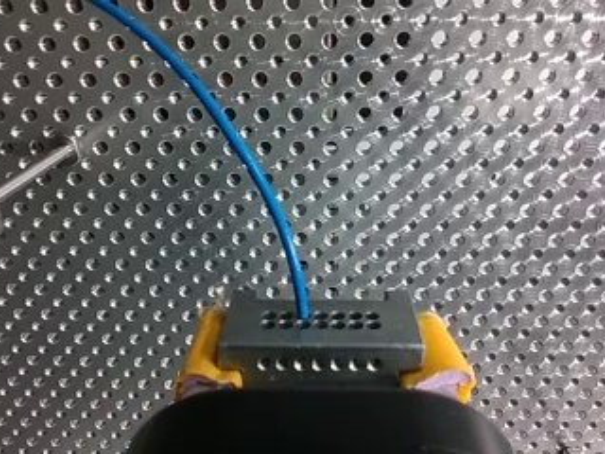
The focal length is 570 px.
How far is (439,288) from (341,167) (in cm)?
10.6

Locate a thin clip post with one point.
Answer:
[14, 184]

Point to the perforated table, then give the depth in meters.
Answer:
(524, 188), 0.342 meters

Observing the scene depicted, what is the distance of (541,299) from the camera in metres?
0.372

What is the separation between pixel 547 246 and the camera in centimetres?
35.6

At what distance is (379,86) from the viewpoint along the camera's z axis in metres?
0.325

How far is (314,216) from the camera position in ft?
1.179

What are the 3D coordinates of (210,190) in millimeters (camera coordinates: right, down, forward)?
(-57, -23, 358)

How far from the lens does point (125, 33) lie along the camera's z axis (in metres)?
0.324

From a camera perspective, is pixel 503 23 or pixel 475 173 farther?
pixel 475 173

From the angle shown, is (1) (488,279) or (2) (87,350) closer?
(1) (488,279)

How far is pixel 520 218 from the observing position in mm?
350

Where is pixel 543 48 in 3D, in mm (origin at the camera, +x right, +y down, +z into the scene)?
(131, -97, 310)

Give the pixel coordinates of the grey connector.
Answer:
(318, 326)

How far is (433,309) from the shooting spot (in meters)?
0.382

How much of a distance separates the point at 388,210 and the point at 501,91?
9.4 cm

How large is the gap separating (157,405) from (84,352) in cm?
6.8

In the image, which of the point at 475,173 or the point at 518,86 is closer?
the point at 518,86

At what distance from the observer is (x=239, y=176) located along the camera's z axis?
35.8cm

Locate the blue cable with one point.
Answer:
[237, 142]

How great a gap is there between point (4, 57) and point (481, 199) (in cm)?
29.1
